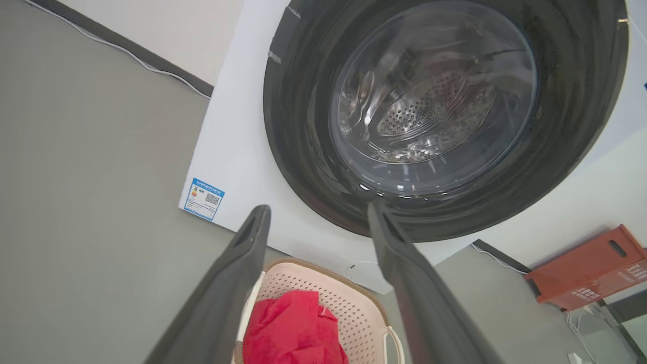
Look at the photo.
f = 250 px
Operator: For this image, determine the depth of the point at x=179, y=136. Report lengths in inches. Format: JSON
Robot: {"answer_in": 32.7}
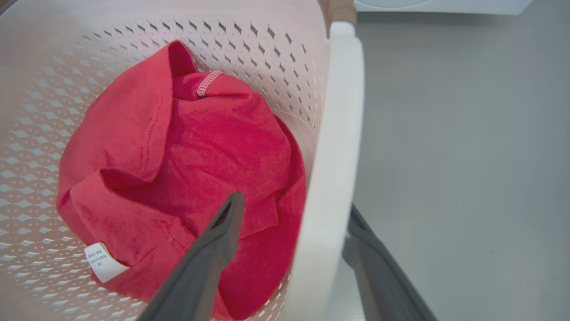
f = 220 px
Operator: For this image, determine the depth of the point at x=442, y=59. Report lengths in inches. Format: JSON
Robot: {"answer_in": 9.8}
